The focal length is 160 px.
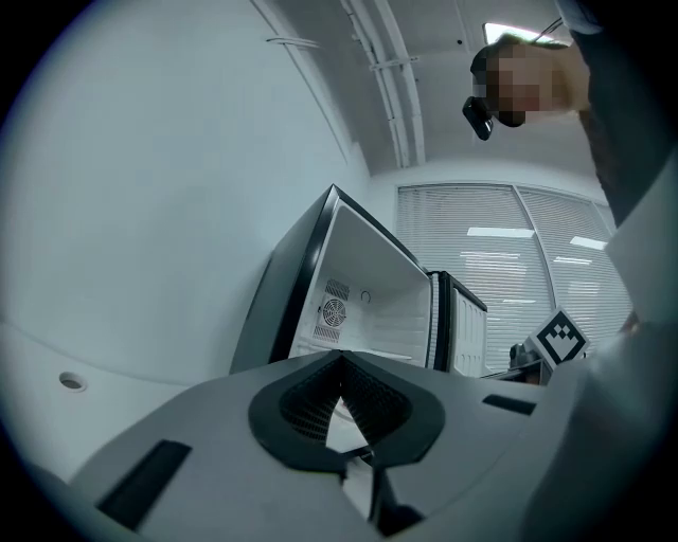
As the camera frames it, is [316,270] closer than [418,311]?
Yes

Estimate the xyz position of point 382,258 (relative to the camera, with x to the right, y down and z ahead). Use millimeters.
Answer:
(114, -32, 403)

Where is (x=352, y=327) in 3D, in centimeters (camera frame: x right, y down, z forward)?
(4.4, 18.5, 50.4)

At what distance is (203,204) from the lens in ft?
1.083

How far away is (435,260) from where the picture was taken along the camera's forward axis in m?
1.003

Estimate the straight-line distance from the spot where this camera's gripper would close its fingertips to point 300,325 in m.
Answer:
0.097

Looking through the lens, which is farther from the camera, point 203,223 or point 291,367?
point 203,223

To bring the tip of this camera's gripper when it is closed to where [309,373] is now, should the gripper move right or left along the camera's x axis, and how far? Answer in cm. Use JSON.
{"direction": "left", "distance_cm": 2.3}

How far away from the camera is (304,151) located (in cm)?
66.3

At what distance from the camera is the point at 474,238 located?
941 mm

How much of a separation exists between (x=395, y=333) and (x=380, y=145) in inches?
84.21

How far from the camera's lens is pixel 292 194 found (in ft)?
2.001

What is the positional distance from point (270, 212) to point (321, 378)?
56.6 centimetres

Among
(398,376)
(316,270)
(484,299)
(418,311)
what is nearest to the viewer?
(398,376)

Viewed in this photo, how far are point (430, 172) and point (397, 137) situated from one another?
45.5 centimetres

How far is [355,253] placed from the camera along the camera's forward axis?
1.323 feet

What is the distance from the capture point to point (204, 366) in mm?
311

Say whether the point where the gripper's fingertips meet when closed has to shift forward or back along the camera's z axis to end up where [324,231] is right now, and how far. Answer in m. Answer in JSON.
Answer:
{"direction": "forward", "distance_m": 0.129}

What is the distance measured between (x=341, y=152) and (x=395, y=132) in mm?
685

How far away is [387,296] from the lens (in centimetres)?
55.2

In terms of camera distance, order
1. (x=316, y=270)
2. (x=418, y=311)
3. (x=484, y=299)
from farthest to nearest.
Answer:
(x=484, y=299) → (x=418, y=311) → (x=316, y=270)

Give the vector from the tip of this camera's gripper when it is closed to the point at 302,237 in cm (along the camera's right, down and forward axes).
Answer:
(-6.8, -10.9, 14.6)

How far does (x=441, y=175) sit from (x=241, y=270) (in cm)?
169.2

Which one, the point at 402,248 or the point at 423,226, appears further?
the point at 423,226

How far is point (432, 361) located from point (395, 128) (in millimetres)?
1743

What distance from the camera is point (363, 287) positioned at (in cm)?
56.5

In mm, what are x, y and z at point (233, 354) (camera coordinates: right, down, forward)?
(-305, 241, 384)
